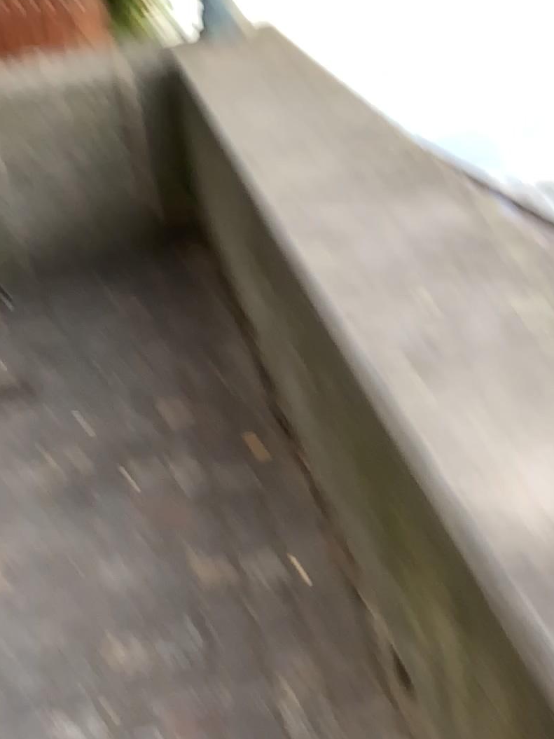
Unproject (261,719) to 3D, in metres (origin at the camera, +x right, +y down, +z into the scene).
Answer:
(-0.03, 0.64, 2.09)

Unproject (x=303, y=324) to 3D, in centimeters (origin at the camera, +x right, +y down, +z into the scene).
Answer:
(5, -8, 209)

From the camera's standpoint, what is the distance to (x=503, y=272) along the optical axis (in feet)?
6.31

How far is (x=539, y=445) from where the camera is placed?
1.46 meters

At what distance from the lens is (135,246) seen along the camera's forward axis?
453 cm

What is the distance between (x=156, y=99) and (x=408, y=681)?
9.51 feet

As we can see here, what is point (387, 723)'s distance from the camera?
204 centimetres

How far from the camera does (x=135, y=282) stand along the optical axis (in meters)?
4.20

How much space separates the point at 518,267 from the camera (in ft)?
6.34

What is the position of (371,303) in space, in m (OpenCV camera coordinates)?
(0.16, -0.11, 1.90)

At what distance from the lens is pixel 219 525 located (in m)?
2.68

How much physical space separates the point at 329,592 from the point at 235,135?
1.25 m

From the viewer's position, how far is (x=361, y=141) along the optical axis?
2811 millimetres

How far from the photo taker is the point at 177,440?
308cm

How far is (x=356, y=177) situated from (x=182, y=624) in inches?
40.8
